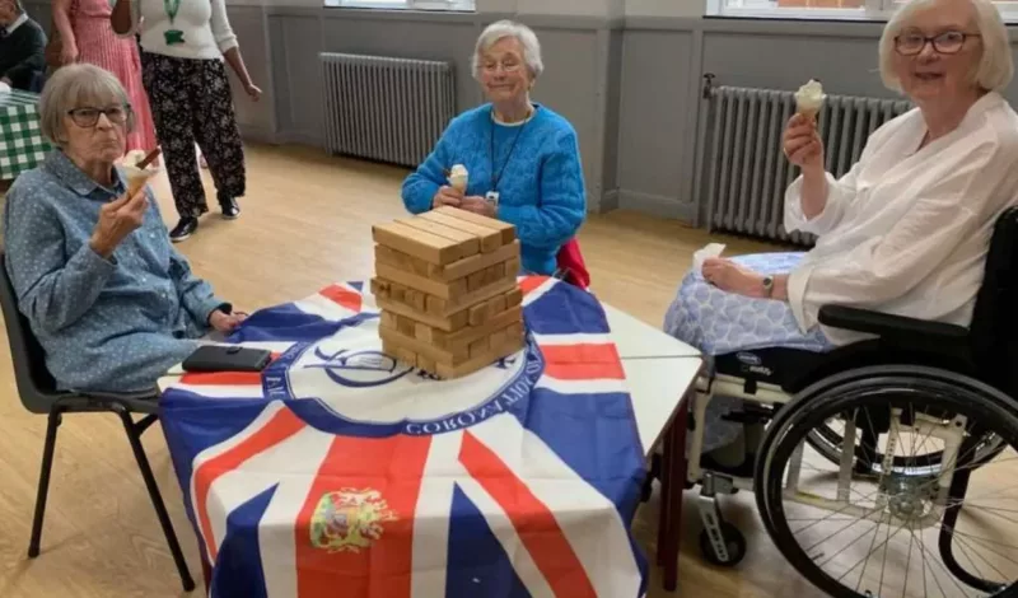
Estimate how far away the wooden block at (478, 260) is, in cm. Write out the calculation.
Edge pixels: (439, 276), (519, 247)
Physical size ~ 14.3 cm
Size in pixels = sqrt((519 - 439)**2 + (276 - 247)**2) = 85 px
Focal length ~ 870 px
Depth = focal length * physical size / size in pixels = 870 * 14.3 / 85 = 146.4 cm
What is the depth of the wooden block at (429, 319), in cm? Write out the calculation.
Edge pixels: (378, 306), (468, 317)
Physical size ~ 15.1 cm
Size in pixels = sqrt((468 - 378)**2 + (317 - 306)**2) = 91 px
Depth = focal length * physical size / size in pixels = 870 * 15.1 / 91 = 144.4 cm
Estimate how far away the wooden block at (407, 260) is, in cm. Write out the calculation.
Edge pixels: (374, 252), (440, 272)
Physical size ~ 11.7 cm
Size in pixels = sqrt((440 - 374)**2 + (272 - 252)**2) = 69 px
Depth = focal length * physical size / size in pixels = 870 * 11.7 / 69 = 147.5 cm
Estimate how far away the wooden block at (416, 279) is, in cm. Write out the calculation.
Edge pixels: (375, 273), (468, 290)
Physical size ~ 15.8 cm
Size in pixels = sqrt((468 - 375)**2 + (290 - 273)**2) = 95 px
Depth = focal length * physical size / size in pixels = 870 * 15.8 / 95 = 144.7 cm
